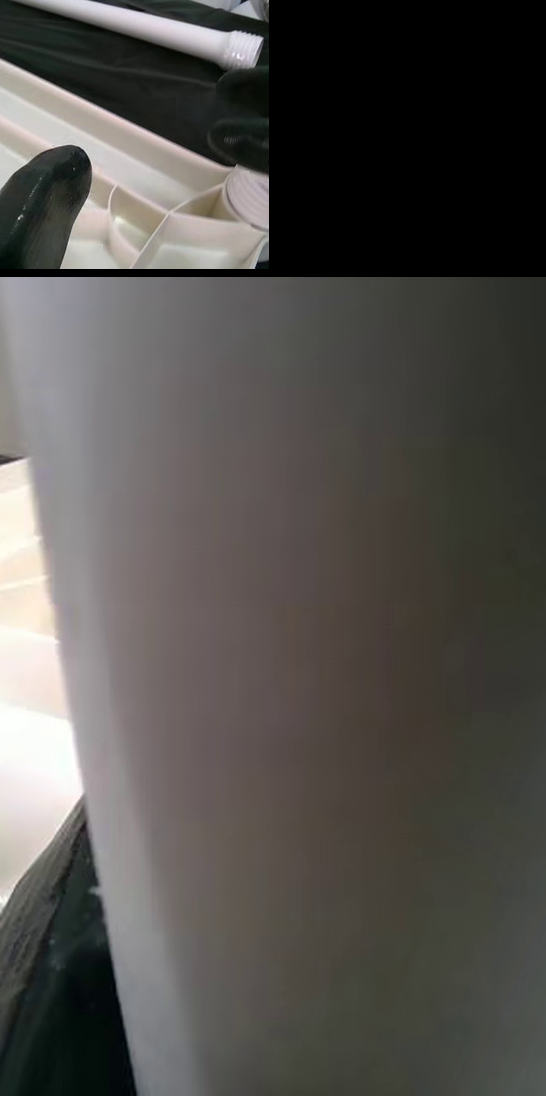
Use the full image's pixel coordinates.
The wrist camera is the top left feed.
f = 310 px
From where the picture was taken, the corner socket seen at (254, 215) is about 0.169 m away.
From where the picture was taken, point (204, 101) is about 0.295 m away.
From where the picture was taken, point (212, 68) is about 0.347 m away.
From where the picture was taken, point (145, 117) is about 0.270 m away.
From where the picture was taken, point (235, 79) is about 0.167 m away.
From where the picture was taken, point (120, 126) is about 0.238 m away.
